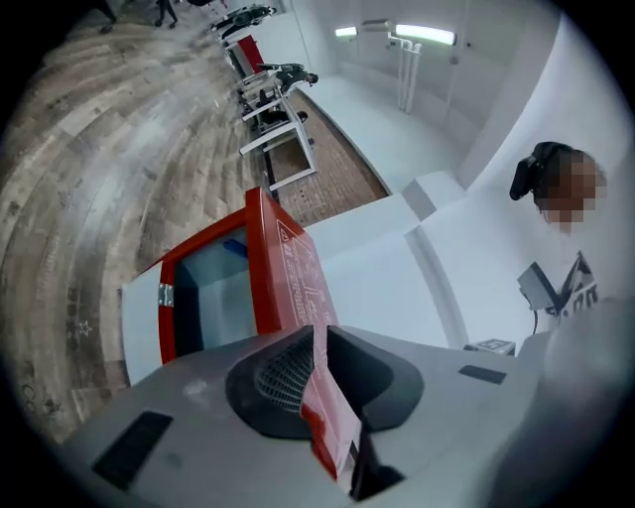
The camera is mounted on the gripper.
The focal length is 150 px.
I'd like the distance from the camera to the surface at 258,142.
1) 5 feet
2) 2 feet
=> 1
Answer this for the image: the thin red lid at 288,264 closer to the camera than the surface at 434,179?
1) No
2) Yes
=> 2
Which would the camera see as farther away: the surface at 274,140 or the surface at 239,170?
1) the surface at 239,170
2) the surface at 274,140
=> 2
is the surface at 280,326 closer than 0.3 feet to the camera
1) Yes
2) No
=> 2
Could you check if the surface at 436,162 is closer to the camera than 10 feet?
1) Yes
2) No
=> 1
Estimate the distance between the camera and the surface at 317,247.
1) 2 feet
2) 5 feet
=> 2
